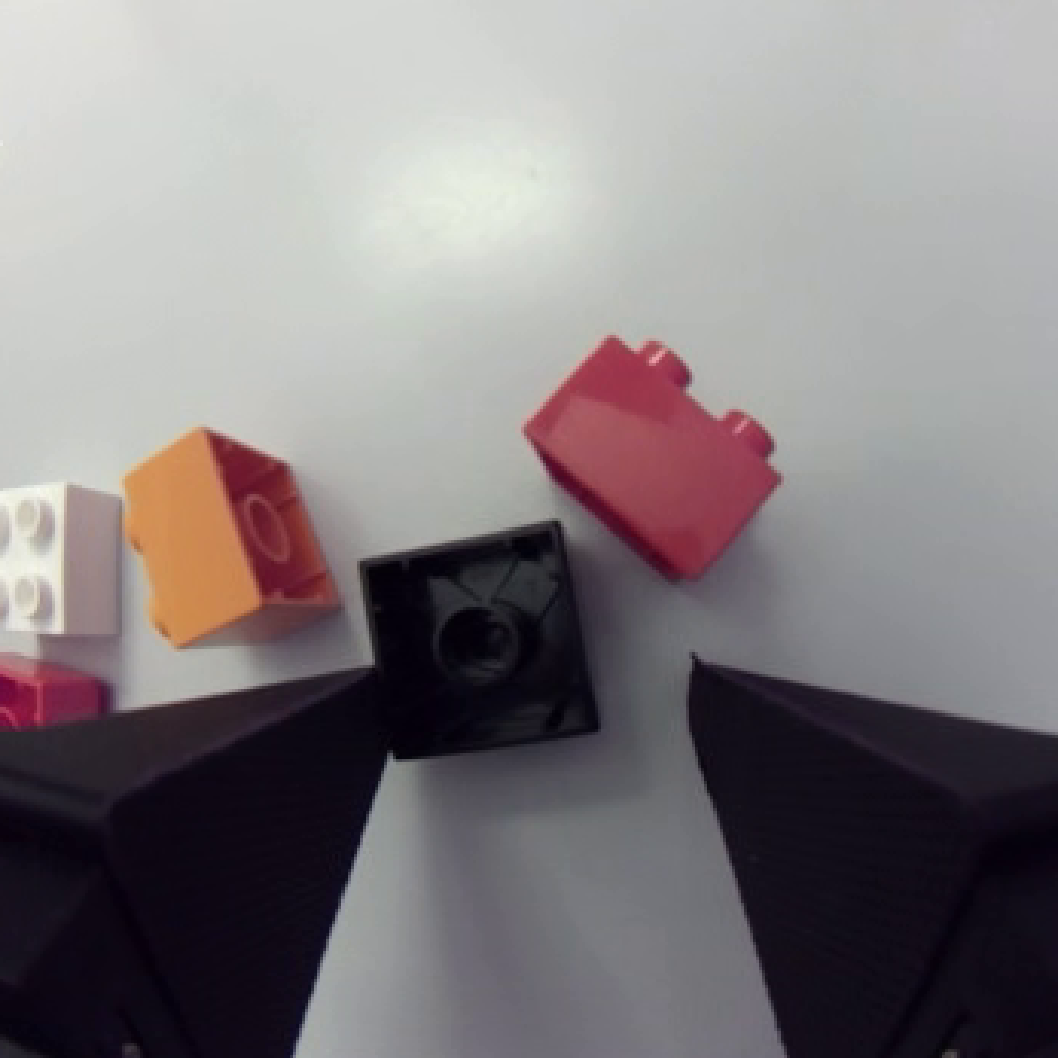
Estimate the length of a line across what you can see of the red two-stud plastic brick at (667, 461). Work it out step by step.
Actual size ≈ 3.1 cm
Edges: (571, 375), (742, 527)
Apparent size = √((742 − 571)² + (527 − 375)²) = 229 px
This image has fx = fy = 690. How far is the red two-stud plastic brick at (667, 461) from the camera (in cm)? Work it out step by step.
Distance = focal length × actual size / apparent size = 690 × 3.1 / 229 = 9.3 cm
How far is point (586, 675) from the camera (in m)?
0.095
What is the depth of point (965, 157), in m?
0.125
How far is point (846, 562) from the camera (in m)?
0.116
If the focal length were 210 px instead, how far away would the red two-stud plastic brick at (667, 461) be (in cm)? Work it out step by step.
Distance = focal length × actual size / apparent size = 210 × 3.1 / 229 = 2.8 cm
